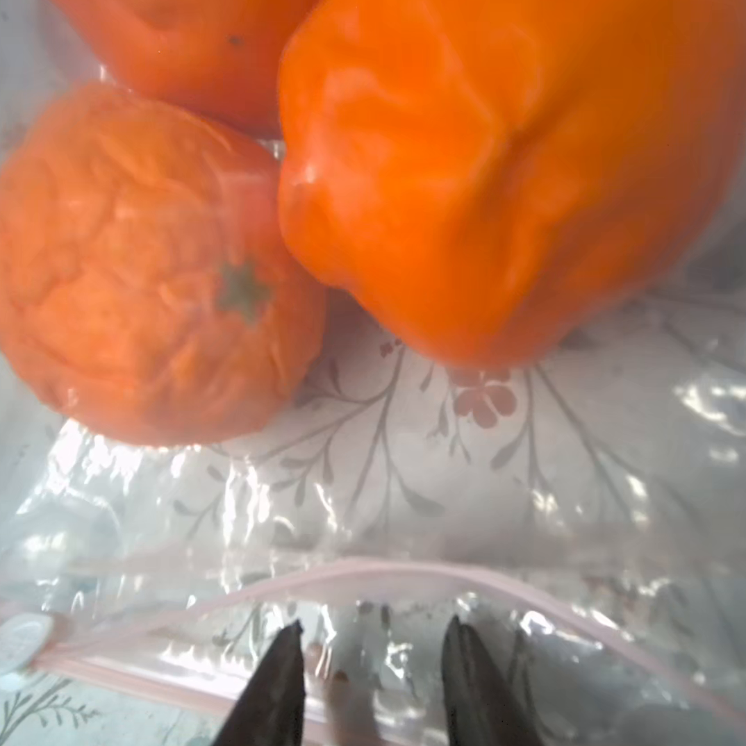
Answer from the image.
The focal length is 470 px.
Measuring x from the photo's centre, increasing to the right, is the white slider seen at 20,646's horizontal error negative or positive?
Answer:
negative
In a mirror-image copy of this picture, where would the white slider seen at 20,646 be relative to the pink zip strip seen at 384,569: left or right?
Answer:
right
